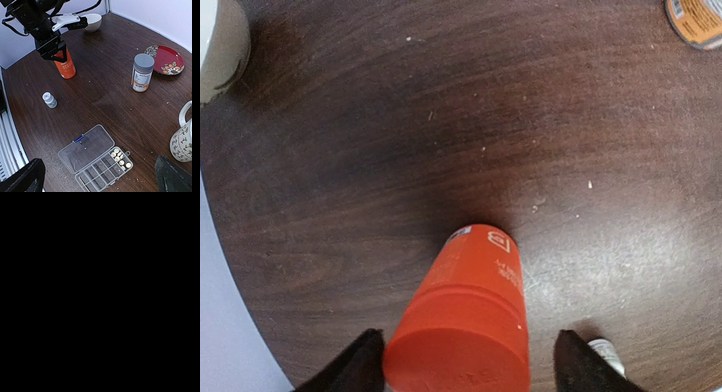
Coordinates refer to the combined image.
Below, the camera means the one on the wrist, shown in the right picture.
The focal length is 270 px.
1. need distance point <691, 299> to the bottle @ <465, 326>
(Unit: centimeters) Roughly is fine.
21 centimeters.
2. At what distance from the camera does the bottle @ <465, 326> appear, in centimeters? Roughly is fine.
8 centimeters.
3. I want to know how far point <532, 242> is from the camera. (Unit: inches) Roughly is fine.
7 inches.
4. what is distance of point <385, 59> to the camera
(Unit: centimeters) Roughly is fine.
16 centimeters.
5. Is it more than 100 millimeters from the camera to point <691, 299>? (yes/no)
Yes.
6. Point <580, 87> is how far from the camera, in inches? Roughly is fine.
6 inches.
